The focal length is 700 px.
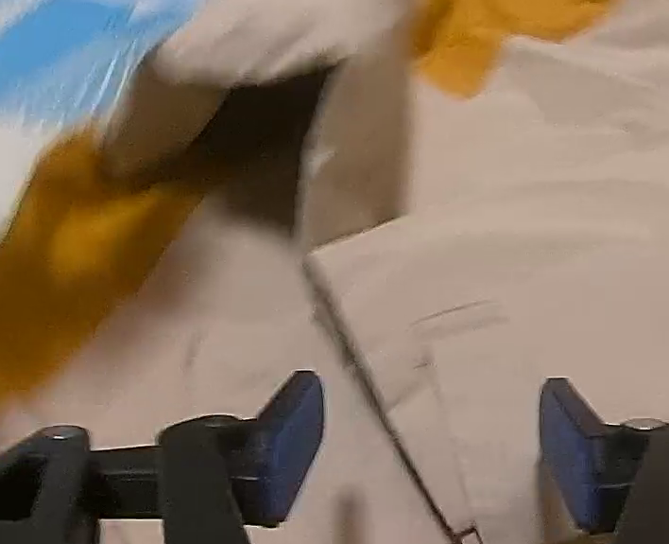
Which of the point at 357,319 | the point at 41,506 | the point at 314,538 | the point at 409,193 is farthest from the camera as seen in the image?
the point at 409,193

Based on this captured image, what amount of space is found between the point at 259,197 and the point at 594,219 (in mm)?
136

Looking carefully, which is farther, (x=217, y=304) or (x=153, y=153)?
(x=153, y=153)

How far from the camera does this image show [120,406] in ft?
0.763

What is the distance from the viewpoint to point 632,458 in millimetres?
87

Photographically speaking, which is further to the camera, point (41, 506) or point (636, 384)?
point (636, 384)

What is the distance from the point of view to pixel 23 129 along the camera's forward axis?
37.8 cm

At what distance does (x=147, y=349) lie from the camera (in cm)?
24.9

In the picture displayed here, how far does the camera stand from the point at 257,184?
0.988 ft

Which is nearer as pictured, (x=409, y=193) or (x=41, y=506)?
(x=41, y=506)

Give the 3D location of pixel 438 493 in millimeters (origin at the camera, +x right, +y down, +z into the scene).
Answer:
(29, 65, 198)

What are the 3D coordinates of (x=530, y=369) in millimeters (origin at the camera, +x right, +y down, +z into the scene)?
(62, 31, 218)

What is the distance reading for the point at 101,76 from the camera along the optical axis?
1.329 feet

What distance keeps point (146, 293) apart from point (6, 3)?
15.44 inches

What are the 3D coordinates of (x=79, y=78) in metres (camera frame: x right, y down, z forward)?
(-0.160, -0.116, 0.408)

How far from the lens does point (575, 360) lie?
21.7 centimetres

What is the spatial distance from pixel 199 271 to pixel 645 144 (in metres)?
0.192

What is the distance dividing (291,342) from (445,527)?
84mm

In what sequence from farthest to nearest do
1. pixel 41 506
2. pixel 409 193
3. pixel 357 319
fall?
1. pixel 409 193
2. pixel 357 319
3. pixel 41 506

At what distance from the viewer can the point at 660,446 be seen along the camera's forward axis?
0.085 metres

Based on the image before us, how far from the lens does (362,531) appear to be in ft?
0.646

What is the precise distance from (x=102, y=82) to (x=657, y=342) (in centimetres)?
33.7

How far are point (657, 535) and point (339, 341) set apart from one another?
0.595 ft
